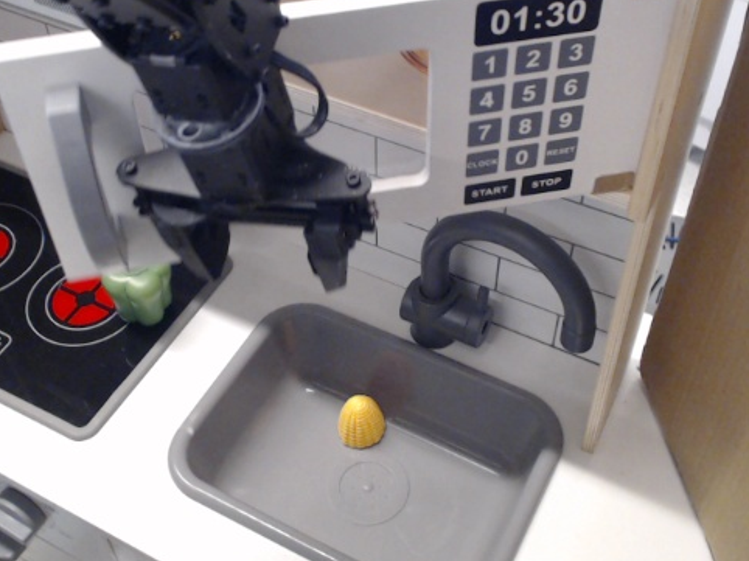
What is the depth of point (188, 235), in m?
0.386
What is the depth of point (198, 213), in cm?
38.5
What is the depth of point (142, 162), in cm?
37.6
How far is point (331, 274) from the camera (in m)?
0.388
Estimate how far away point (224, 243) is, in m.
0.425
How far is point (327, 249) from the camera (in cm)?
36.9
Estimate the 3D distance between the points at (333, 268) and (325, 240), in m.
0.022
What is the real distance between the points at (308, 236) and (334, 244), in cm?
1.1
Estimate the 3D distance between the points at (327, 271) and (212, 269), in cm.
5.8
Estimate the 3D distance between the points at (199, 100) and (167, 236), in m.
0.095
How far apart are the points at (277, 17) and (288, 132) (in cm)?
6.2
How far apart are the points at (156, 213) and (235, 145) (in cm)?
7.0
